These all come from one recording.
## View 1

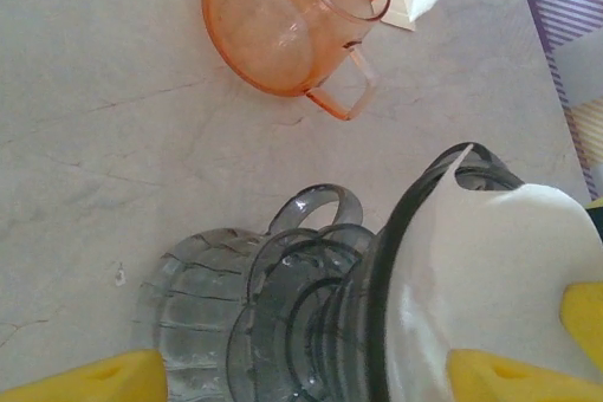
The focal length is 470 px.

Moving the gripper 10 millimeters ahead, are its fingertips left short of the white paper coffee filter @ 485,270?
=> yes
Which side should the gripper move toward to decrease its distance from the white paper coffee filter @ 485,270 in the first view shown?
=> right
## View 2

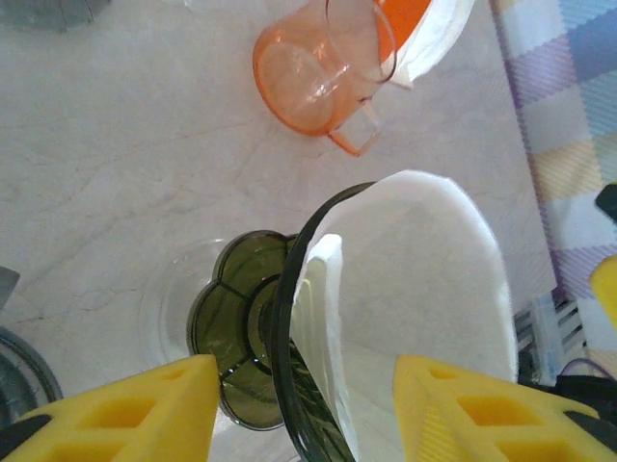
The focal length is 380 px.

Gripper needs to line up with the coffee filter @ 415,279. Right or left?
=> right
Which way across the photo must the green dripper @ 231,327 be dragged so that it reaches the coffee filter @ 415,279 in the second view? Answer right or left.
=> right
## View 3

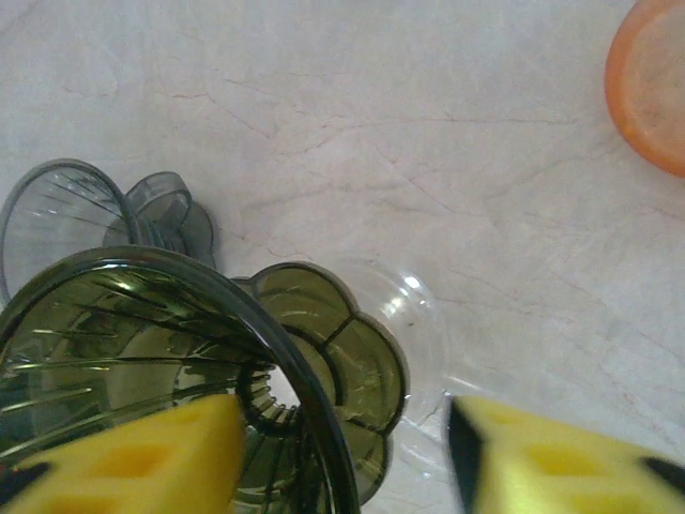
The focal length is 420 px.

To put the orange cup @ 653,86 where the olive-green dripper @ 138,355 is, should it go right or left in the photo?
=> left
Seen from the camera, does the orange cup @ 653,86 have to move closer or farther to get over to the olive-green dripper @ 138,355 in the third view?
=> closer
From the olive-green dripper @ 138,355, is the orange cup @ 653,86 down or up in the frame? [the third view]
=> up
